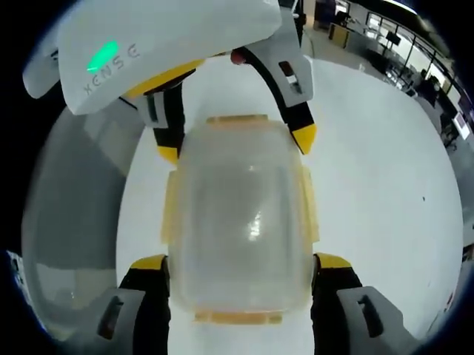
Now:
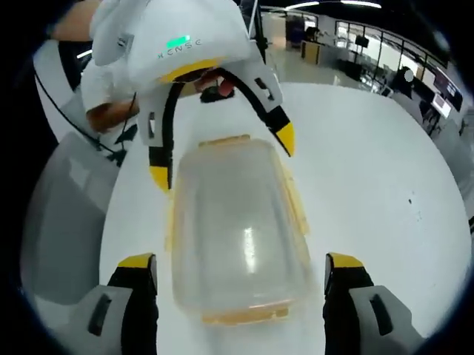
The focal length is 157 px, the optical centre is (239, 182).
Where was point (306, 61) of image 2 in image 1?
[333, 42]
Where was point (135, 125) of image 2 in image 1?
hidden
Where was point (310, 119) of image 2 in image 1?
[349, 99]
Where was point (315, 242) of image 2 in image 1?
[353, 212]
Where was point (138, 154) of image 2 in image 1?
hidden
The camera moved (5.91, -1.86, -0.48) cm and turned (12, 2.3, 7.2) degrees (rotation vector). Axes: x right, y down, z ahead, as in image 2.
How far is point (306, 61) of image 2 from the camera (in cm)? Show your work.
In image 1: (333, 42)
Lens distortion: too large to triangulate
Estimated depth: about 324.6 cm
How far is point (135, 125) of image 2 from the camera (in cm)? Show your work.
In image 1: hidden, so can't triangulate
Estimated depth: about 52.7 cm
